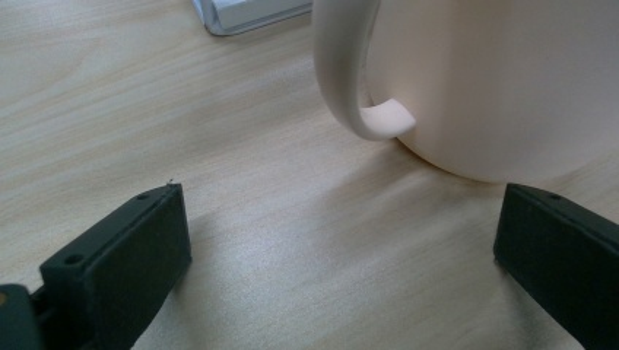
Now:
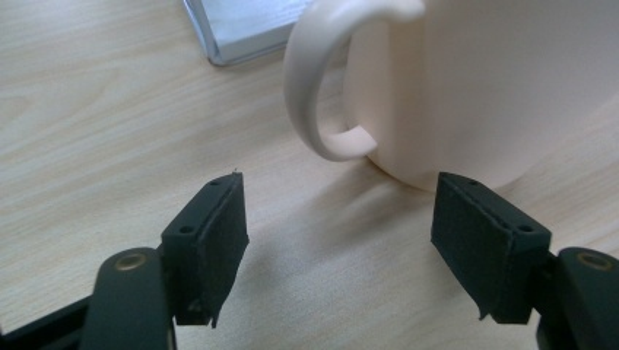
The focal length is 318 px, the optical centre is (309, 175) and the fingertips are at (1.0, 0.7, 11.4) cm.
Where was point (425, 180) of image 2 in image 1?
[476, 171]
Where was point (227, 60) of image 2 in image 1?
[227, 28]
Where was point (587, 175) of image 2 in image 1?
out of view
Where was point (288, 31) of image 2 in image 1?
out of view
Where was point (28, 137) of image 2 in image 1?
out of view
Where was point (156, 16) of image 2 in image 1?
out of view
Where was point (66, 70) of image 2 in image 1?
[37, 40]
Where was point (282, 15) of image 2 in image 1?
out of view
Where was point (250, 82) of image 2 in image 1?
[255, 54]
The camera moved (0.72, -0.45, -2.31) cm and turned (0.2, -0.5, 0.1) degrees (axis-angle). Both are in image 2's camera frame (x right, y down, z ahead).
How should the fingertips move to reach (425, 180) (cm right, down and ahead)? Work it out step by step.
Match in image 1: (476, 171)
Lens distortion: small
With the camera's turn undone = (476, 171) rotated by (-0.2, 0.5, -0.1) degrees = (480, 172)
Disparity in x = 480 - 425 = 55 px
Pixels from centre = 480 - 309 = 171 px
Depth = (focal length × move right - pixels from centre × move ahead) / disparity = (318 × 0.72 - 171 × (-2.31)) / 55 = (228.96 - (-395.01)) / 55 = 623.97 / 55 = 11.3 cm
Right of the camera = (x - centre x) × depth / focal length = (425 - 309) × 11.3 / 318 = 4.1 cm
Down from the camera = (y - centre y) × depth / focal length = (180 - 175) × 11.3 / 318 = 0.2 cm
Offset = (right, down, depth) - fingertips = (4.1, 0.2, 11.3) - (1.0, 0.7, 11.4) = (3.1, -0.5, -0.1) cm
Is that point where the fingertips would close? maybe
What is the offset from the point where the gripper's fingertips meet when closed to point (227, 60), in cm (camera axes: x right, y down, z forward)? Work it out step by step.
Match in image 1: (227, 28)
Lens distortion: small
With the camera's turn undone = (227, 28) rotated by (-0.2, 0.5, -0.1) degrees = (230, 30)
Disparity in y = 30 - 60 = -30 px
Pixels from centre = 30 - 175 = -145 px
Depth = (focal length × move down - pixels from centre × move ahead) / disparity = (318 × (-0.45) - (-145) × (-2.31)) / (-30) = (-143.1 - 334.95) / (-30) = -478.05 / (-30) = 15.9 cm
Right of the camera = (x - centre x) × depth / focal length = (227 - 309) × 15.9 / 318 = -4.1 cm
Down from the camera = (y - centre y) × depth / focal length = (60 - 175) × 15.9 / 318 = -5.8 cm
Offset = (right, down, depth) - fingertips = (-4.1, -5.8, 15.9) - (1.0, 0.7, 11.4) = (-5.1, -6.5, 4.5) cm
Is that point where the fingertips would close? no
